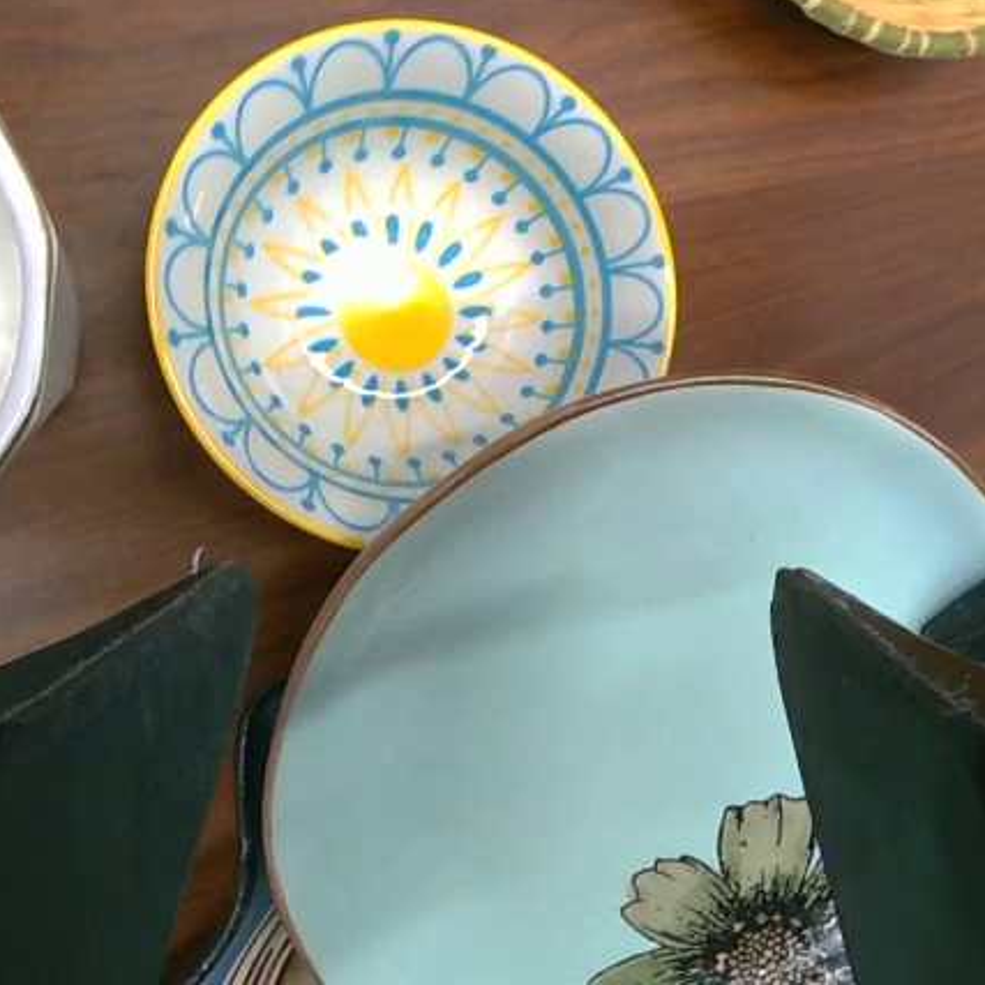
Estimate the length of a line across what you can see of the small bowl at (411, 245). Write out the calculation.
Real size ≈ 12.4 cm
Edge pixels: (168, 385), (614, 128)
Apparent size = √((614 − 168)² + (385 − 128)²) = 515 px
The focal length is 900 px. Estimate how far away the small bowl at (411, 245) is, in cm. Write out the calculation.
Distance from the camera = focal length × real size / apparent size = 900 × 12.4 / 515 = 21.7 cm
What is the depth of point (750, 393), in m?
0.195
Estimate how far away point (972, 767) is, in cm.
8.0
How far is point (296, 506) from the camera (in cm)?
20.3
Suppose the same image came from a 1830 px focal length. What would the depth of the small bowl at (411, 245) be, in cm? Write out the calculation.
Distance from the camera = focal length × real size / apparent size = 1830 × 12.4 / 515 = 44.1 cm
